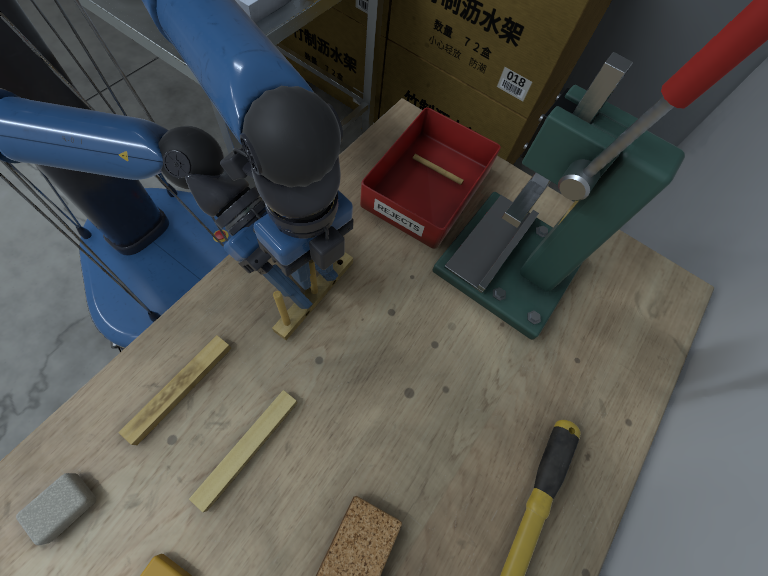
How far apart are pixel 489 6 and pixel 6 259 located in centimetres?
186.6

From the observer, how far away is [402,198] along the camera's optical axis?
69.6 centimetres

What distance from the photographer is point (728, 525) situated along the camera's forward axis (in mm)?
386

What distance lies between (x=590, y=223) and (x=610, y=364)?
0.815 feet

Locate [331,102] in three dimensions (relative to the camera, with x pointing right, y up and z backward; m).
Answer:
(-0.252, 0.891, -1.967)

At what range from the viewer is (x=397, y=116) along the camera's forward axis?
78.0 cm

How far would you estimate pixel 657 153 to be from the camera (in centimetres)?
39.7

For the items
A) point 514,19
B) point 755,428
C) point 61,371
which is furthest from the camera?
point 61,371

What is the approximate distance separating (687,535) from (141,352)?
0.673 m

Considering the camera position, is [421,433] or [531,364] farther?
[531,364]

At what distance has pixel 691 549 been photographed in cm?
40.5

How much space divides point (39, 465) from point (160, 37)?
3.051 ft

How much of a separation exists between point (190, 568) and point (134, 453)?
0.148 meters

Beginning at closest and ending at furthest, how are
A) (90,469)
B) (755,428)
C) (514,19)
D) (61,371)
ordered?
(755,428) → (90,469) → (514,19) → (61,371)

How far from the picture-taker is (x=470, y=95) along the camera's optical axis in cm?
150.3

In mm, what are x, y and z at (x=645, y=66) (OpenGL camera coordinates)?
(993, 841, -1555)

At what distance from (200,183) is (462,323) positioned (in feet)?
1.309

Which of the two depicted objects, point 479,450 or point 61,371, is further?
point 61,371

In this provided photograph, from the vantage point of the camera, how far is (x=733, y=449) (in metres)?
0.438

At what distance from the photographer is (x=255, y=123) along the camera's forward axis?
29.3cm

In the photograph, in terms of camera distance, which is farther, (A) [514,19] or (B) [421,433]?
(A) [514,19]

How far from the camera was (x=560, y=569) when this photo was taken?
0.490m

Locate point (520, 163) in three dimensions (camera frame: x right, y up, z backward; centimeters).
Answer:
(63.8, 58.2, -191.4)
